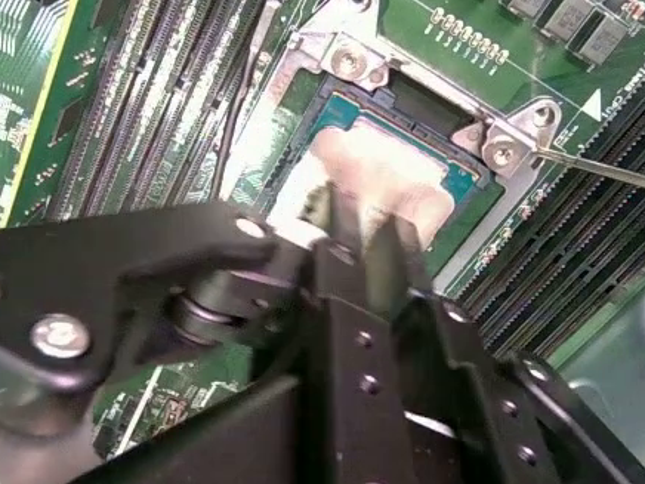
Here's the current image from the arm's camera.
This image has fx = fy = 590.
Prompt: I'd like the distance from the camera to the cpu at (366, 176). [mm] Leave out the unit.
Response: 157

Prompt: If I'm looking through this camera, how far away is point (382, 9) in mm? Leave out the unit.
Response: 145

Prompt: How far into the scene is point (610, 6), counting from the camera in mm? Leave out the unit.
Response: 142

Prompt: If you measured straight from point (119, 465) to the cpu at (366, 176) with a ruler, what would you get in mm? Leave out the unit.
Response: 109

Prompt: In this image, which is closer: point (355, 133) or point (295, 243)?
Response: point (295, 243)

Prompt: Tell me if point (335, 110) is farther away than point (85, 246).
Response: yes

